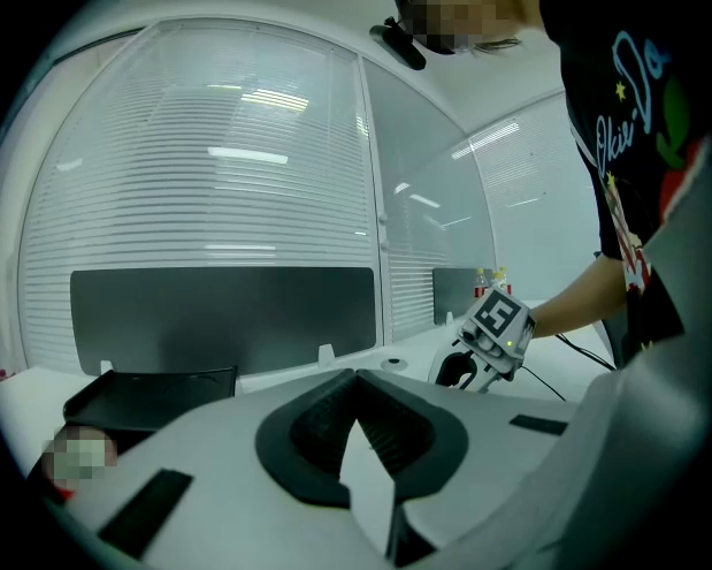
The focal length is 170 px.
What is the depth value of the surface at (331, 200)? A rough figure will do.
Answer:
0.48 metres
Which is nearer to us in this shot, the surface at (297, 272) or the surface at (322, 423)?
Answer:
The surface at (322, 423)
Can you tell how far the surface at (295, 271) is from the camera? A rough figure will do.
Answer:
0.38 metres
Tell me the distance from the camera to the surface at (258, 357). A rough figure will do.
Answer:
0.34 metres
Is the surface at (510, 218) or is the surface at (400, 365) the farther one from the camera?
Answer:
The surface at (510, 218)
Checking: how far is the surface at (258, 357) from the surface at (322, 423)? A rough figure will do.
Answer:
0.35 metres
